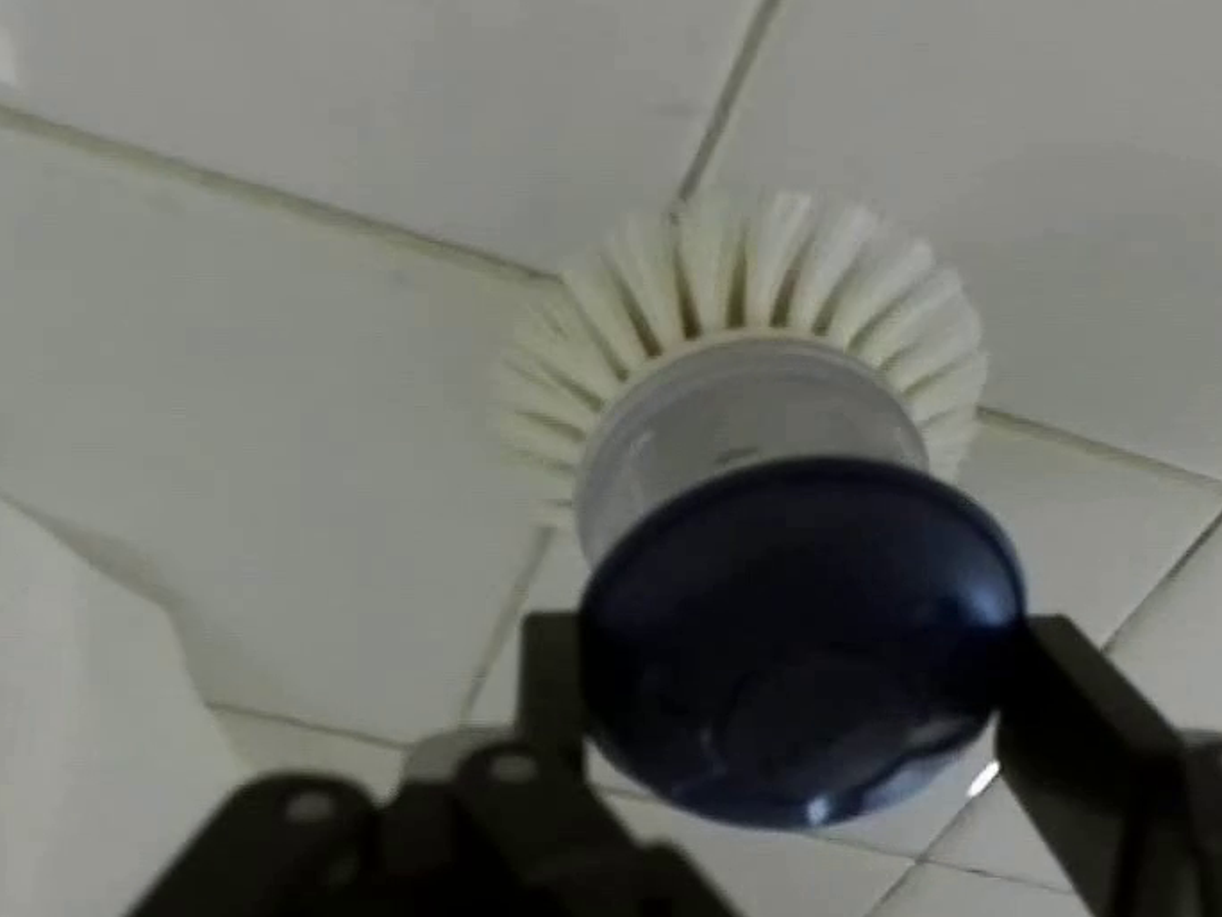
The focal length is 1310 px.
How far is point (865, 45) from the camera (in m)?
0.17
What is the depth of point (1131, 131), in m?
0.18
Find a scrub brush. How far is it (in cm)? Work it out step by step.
Position in the image: (720, 276)
Endpoints: (499, 376), (978, 318)
Size in the image = √((978 - 499)² + (376 - 318)²) = 482 px
Actual size ≈ 7.2 cm
Distance from the camera = focal length · actual size / size in the image = 1310 · 7.2 / 482 = 19.6 cm
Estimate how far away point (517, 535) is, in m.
0.23
